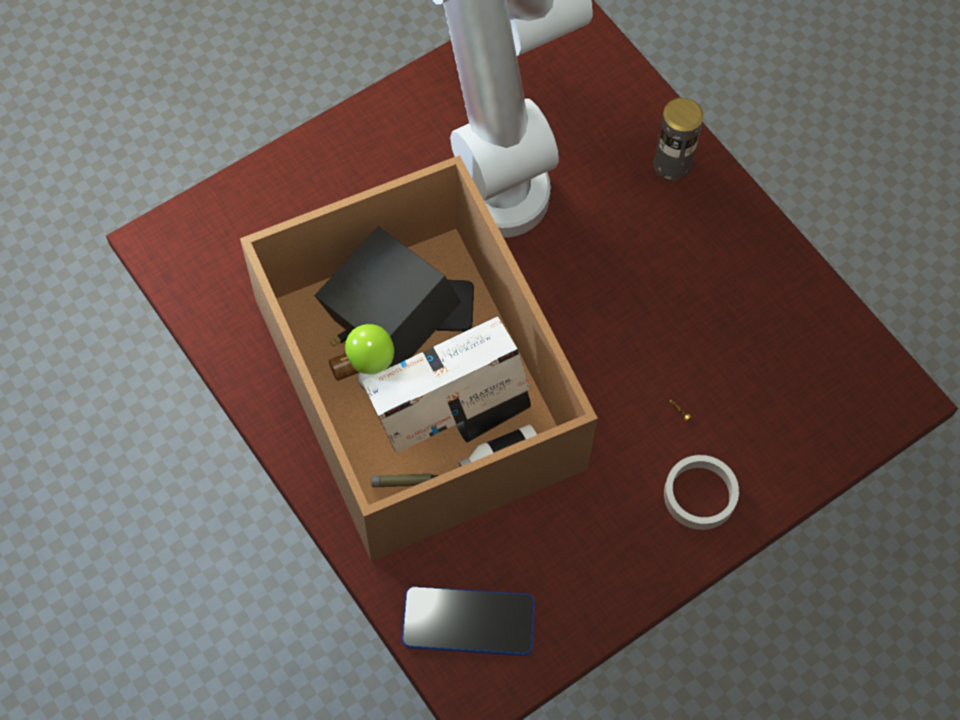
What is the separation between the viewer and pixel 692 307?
2.163 metres

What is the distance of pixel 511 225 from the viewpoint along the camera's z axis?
217.5 cm

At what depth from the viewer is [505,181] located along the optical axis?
2.088m

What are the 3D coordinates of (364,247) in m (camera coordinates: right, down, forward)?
(-0.148, -0.145, 2.069)

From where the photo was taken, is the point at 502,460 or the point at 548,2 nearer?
the point at 502,460

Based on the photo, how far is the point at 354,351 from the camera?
194.8 centimetres

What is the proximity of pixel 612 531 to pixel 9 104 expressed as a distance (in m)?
1.720

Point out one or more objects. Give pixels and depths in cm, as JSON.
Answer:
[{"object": "box", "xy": [447, 384], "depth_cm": 193.9}]

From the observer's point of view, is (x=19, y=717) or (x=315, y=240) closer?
(x=315, y=240)

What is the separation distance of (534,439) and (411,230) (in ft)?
1.324

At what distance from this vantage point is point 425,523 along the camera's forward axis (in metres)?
1.971

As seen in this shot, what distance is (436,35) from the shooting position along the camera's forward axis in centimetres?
323.2

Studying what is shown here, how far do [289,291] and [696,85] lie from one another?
131.9 centimetres

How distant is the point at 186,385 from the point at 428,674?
1.114m

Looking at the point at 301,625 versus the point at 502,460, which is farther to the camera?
the point at 301,625

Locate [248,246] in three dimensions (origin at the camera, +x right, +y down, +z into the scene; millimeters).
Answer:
(-288, -141, 2001)

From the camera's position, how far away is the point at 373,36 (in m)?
3.229

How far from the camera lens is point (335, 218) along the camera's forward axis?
204.2 centimetres
